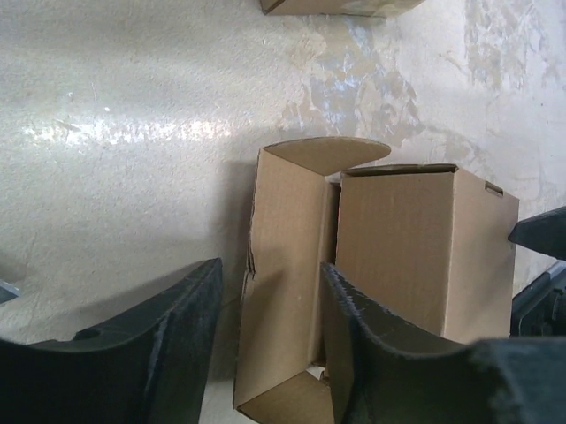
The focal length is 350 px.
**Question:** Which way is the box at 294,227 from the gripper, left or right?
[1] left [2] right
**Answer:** 2

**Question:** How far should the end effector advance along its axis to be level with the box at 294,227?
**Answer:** 0.022 m

